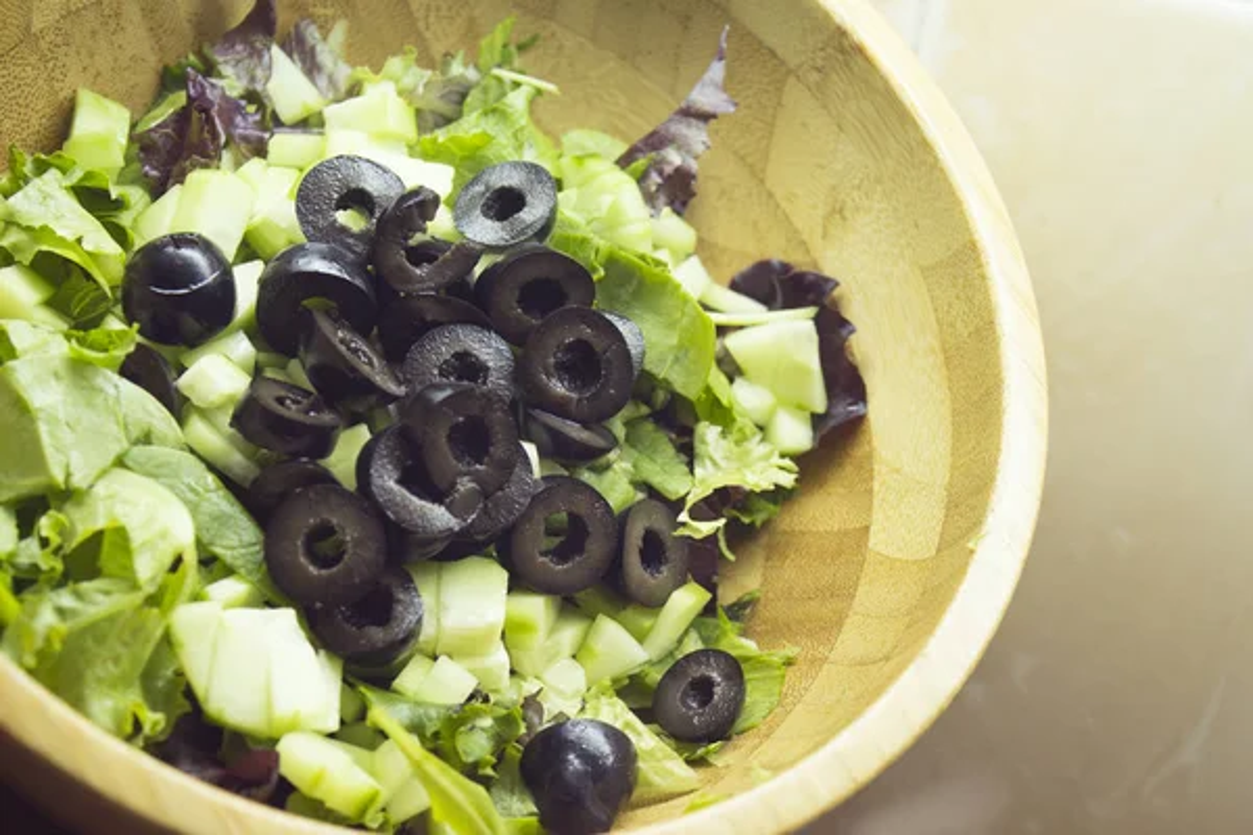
The estimated depth of the diced cucumber seen at 241,673 from the camera is 0.25m.
Judging by eye, the black olive slice seen at 414,489 is 0.27m from the camera.
Physically, the black olive slice seen at 414,489 is about 0.02m in length.
Relative to the camera, the purple lettuce leaf seen at 681,140 sits at a depth of 0.33m.
distance from the cucumber chunk seen at 782,362 to the diced cucumber seen at 241,673 is roughly 0.11m
